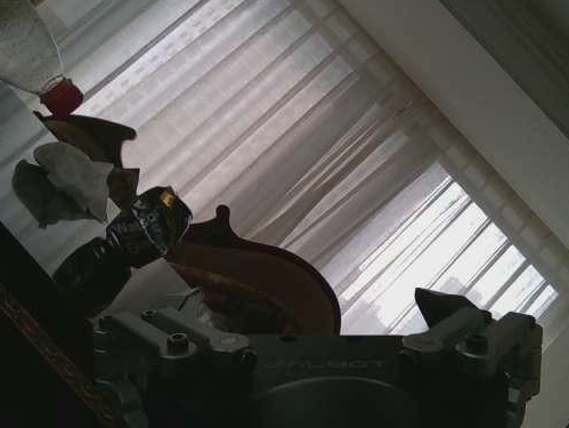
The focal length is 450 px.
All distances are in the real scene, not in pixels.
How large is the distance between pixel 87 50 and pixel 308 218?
1639 mm

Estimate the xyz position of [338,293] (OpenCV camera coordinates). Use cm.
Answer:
(31.5, 46.6, 263.3)

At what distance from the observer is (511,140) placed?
2.198 metres

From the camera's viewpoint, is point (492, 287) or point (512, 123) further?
point (492, 287)

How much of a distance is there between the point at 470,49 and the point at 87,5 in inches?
86.41

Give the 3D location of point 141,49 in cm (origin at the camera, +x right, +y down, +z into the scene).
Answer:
(-84.7, -97.9, 260.6)

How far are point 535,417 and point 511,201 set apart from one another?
1318 mm

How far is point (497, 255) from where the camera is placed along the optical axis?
273.8 cm

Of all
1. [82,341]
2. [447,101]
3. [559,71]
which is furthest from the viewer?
[447,101]

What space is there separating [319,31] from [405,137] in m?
0.846

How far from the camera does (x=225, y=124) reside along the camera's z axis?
2.626 m

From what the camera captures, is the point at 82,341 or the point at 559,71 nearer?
the point at 82,341

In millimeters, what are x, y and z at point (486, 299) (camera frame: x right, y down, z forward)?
(1228, 519, 2707)

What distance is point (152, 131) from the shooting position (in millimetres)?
2586

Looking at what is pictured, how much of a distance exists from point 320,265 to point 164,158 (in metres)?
1.108

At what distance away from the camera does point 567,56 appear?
1813 millimetres

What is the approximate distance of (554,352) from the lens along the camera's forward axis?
214.1cm

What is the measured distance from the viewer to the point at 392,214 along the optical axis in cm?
269.6

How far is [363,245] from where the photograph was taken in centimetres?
266.9

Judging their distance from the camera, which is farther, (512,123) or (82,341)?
(512,123)

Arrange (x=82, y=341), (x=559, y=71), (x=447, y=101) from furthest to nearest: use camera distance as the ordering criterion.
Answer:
1. (x=447, y=101)
2. (x=559, y=71)
3. (x=82, y=341)

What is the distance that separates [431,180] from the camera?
273.1 centimetres

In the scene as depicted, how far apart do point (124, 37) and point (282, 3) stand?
0.974m
